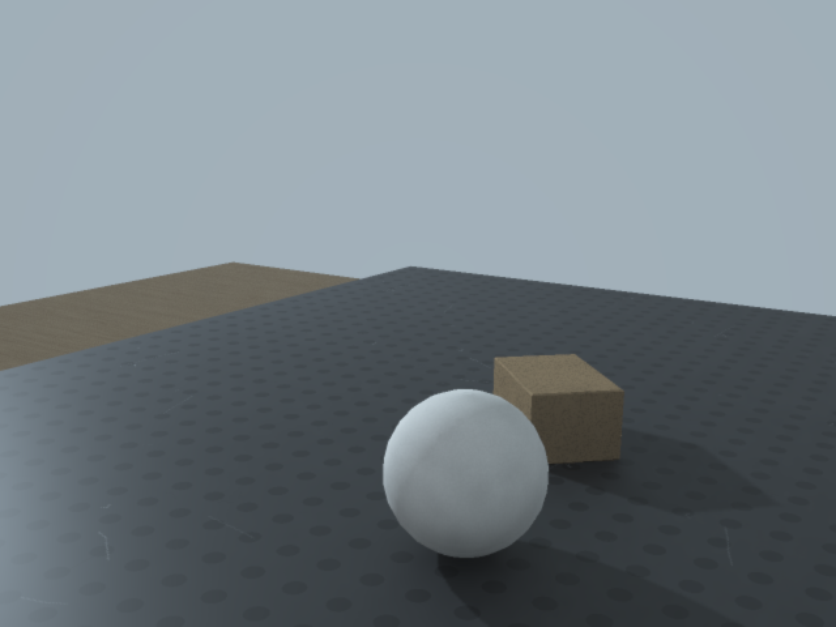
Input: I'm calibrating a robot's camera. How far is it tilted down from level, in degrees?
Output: 13
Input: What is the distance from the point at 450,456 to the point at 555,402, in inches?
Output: 5
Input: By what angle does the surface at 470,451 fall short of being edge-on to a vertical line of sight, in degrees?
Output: 38
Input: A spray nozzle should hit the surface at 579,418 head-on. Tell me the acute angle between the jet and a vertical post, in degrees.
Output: 90
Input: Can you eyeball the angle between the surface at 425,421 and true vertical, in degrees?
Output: 53
